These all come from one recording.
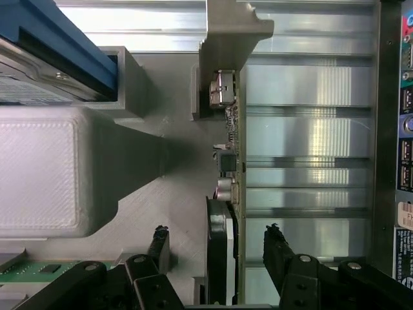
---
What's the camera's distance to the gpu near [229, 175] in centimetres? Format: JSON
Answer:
{"answer_cm": 12.7}
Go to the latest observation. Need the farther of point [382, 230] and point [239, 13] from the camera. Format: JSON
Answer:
{"answer": "point [382, 230]"}
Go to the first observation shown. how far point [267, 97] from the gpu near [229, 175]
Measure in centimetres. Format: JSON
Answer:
{"answer_cm": 9.7}
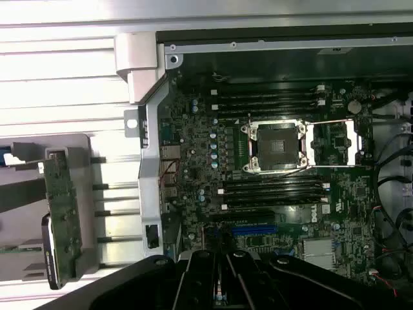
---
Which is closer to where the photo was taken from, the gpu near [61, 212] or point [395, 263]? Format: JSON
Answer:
{"answer": "gpu near [61, 212]"}
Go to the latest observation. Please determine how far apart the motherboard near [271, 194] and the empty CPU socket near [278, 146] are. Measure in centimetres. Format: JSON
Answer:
{"answer_cm": 6.9}
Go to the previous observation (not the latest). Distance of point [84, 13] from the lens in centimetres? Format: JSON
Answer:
{"answer_cm": 19.6}
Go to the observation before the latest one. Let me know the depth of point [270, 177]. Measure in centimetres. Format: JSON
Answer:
{"answer_cm": 20.0}
